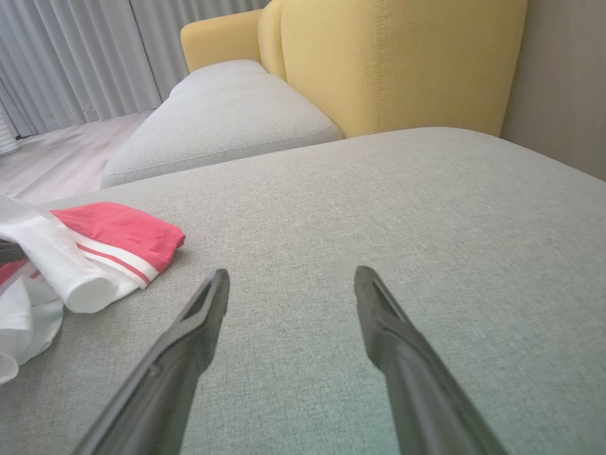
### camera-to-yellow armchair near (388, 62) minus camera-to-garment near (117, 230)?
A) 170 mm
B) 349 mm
B

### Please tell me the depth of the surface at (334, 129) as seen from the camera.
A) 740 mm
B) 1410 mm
A

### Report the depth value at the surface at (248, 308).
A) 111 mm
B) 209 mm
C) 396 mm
B

